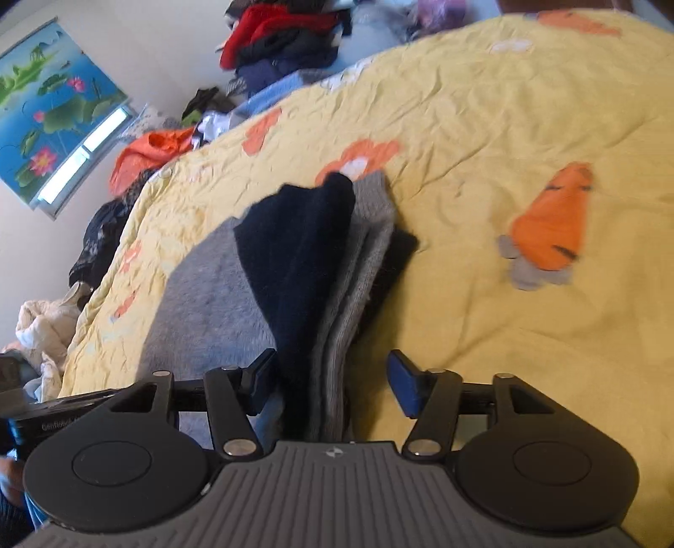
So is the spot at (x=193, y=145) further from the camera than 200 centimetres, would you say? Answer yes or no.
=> no
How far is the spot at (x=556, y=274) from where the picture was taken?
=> 12.9 centimetres
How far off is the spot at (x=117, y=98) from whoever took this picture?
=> 175.8 centimetres
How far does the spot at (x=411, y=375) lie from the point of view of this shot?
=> 9.7 centimetres
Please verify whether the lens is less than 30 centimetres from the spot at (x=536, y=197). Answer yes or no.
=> yes
